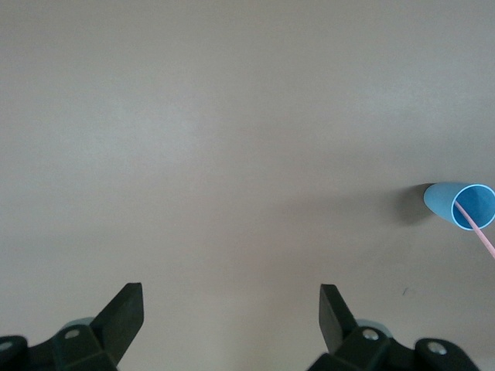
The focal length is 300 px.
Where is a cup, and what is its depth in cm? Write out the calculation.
Location: (450, 203)
Edges: (459, 182), (459, 226)
Size in pixels = 226 - 182 = 44 px
Real size ≈ 7.7 cm
Depth = focal length * real size / size in pixels = 300 * 7.7 / 44 = 52.5 cm
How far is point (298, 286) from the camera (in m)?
0.62
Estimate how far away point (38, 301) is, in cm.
62.7
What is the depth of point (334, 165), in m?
0.58
